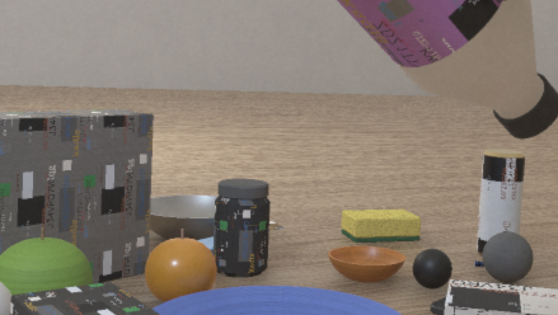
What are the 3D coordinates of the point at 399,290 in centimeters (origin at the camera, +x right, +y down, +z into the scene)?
(12.8, 14.1, 87.7)

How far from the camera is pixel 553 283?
0.92 meters

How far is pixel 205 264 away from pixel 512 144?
1779mm

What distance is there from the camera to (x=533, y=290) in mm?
655

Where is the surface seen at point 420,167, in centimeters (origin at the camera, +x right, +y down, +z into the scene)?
(31.3, 2.2, 182.7)

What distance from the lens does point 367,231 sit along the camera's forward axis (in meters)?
1.09

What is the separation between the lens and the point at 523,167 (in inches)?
39.67

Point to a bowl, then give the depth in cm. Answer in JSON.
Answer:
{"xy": [366, 257], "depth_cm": 95.5}

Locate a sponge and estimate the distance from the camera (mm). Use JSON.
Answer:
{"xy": [380, 225], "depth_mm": 1090}

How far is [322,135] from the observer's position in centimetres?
241.1

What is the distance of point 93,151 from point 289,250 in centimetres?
29.4

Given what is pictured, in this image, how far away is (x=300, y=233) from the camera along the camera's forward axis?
3.719ft

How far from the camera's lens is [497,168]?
1.00 m

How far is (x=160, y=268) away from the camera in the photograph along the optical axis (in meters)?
0.79
